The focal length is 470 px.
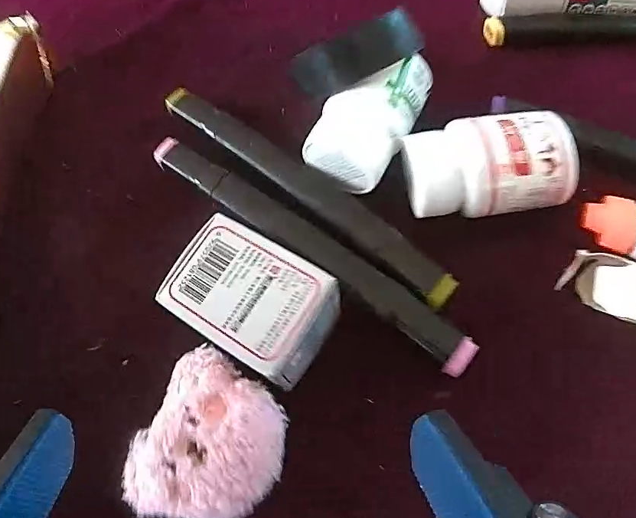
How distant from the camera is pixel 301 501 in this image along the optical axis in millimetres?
151

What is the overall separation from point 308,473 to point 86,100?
22.8 cm

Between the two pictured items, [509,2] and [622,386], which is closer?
[622,386]

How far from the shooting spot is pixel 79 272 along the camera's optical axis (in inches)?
7.69

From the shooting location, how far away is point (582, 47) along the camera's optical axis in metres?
0.22

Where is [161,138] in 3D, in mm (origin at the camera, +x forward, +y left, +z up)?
(219, 76, 61)

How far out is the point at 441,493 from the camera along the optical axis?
0.09m

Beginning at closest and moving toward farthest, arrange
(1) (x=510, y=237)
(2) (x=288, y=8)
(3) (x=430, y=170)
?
(3) (x=430, y=170) → (1) (x=510, y=237) → (2) (x=288, y=8)

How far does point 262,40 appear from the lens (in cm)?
23.8

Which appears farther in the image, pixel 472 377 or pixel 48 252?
pixel 48 252

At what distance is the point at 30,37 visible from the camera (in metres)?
0.22

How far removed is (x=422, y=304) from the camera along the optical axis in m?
0.15

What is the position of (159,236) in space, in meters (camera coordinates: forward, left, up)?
(0.198, 0.069, 0.010)

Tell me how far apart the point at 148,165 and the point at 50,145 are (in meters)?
0.07

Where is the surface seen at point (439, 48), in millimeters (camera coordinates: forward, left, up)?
(223, -66, 109)

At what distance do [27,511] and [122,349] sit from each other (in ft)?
0.36

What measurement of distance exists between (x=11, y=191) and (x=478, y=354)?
0.24 meters

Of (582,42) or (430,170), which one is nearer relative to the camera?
(430,170)

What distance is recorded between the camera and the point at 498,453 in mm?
151

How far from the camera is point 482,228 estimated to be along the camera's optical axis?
183mm

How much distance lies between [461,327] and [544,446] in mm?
56

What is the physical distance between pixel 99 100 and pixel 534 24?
0.24 metres

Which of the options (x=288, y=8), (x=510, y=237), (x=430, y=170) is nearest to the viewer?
(x=430, y=170)
